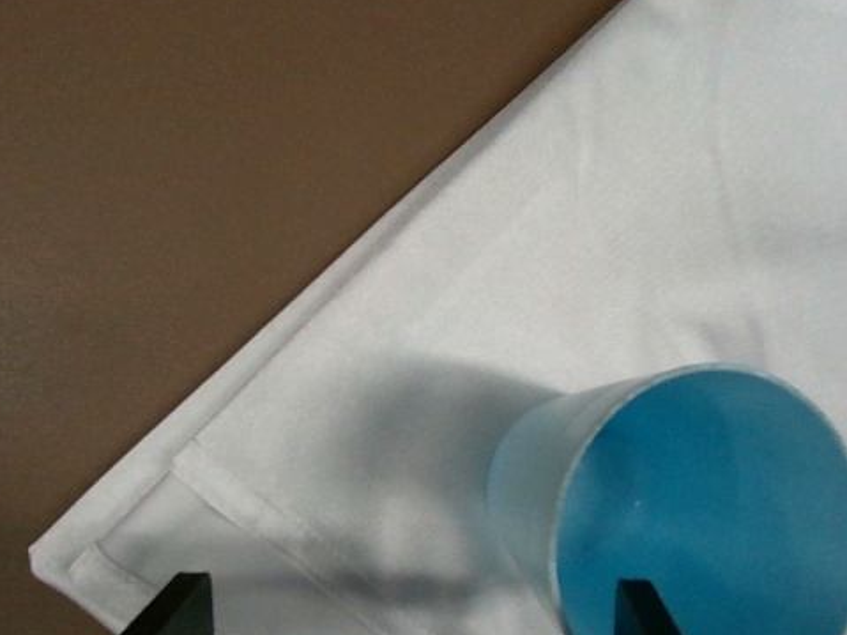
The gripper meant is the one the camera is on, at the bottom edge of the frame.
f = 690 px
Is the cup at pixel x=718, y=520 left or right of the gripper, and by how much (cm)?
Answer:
Roughly 8.1 cm to the right.
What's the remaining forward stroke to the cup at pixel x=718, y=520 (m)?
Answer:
0.024 m from the fingertips.
